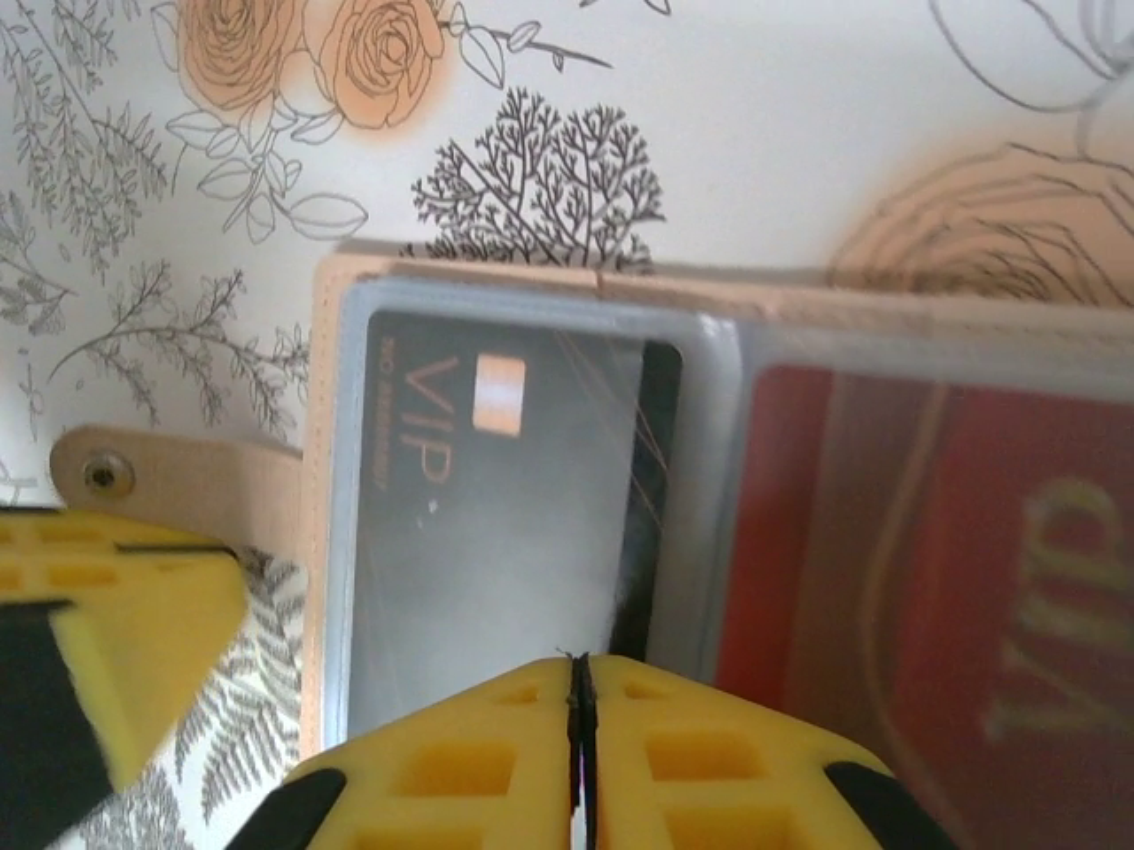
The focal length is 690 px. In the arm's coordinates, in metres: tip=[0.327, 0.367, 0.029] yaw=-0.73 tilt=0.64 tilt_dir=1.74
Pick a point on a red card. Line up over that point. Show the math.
Red card: at (939, 530)
Spot straight below the gripper: (625, 653)
Gap right in the picture ≈ 0.042 m
Gap up in the picture ≈ 0.023 m
Picture right, in the arm's axes = (cos(yaw), sin(yaw)) = (cos(-0.73), sin(-0.73)) = (0.745, -0.667)
Picture up, in the arm's axes = (-sin(yaw), cos(yaw)) = (0.667, 0.745)
Move = gap right × picture right + gap up × picture up = 0.042 × (0.745, -0.667) + 0.023 × (0.667, 0.745) = (0.047, -0.011) m
Target = tip + move = (0.327, 0.367) + (0.047, -0.011) = (0.374, 0.356) m
Distance to move = √(0.047² + (-0.011)²) = 0.048 m
Lined up to begin with (within 0.02 m)? 0.048 ≥ 0.02, so no
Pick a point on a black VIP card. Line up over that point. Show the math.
Black VIP card: at (495, 514)
Spot straight below the gripper: (625, 653)
Gap right in the picture ≈ -0.018 m
Gap up in the picture ≈ 0.022 m
Picture right, in the arm's axes = (cos(yaw), sin(yaw)) = (cos(-0.73), sin(-0.73)) = (0.745, -0.667)
Picture up, in the arm's axes = (-sin(yaw), cos(yaw)) = (0.667, 0.745)
Move = gap right × picture right + gap up × picture up = -0.018 × (0.745, -0.667) + 0.022 × (0.667, 0.745) = (0.001, 0.028) m
Target = tip + move = (0.327, 0.367) + (0.001, 0.028) = (0.328, 0.395) m
Distance to move = √(0.001² + 0.028²) = 0.028 m
Lined up to begin with (within 0.02 m)? 0.028 ≥ 0.02, so no
